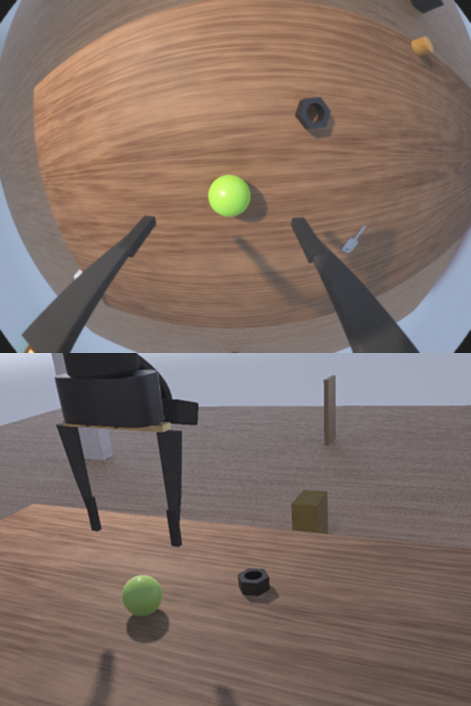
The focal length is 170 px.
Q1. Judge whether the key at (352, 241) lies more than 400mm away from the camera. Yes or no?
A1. No.

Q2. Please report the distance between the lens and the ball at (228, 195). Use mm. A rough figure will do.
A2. 157mm.

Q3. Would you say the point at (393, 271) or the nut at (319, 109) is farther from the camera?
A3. The point at (393, 271).

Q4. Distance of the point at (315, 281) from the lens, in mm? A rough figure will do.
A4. 244mm.

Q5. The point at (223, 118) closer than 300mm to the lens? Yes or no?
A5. Yes.

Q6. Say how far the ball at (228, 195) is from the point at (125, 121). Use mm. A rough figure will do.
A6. 157mm.

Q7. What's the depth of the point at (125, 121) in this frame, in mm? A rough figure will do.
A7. 178mm.

